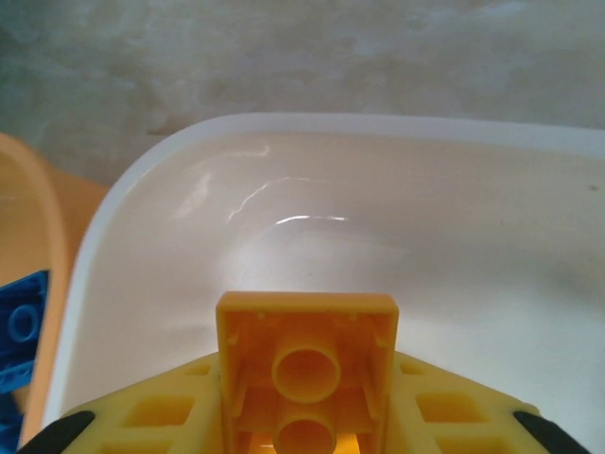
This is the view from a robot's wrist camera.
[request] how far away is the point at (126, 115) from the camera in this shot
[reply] Approx. 18.7 centimetres
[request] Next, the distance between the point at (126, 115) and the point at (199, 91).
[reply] Approx. 4.4 centimetres
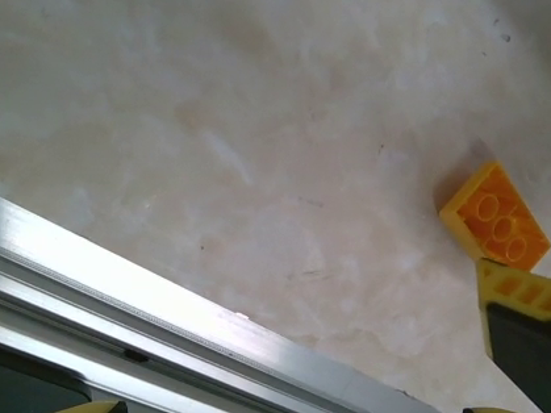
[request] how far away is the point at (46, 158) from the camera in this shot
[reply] Approx. 18.5 centimetres
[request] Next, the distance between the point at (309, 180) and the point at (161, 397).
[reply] Approx. 11.7 centimetres
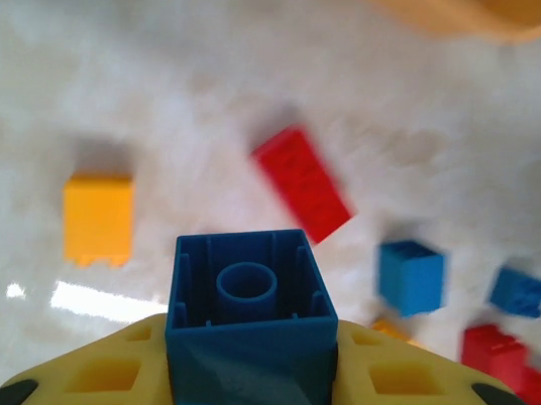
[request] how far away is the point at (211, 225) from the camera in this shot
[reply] Approx. 23.8 centimetres
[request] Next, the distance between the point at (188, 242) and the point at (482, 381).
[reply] Approx. 6.2 centimetres
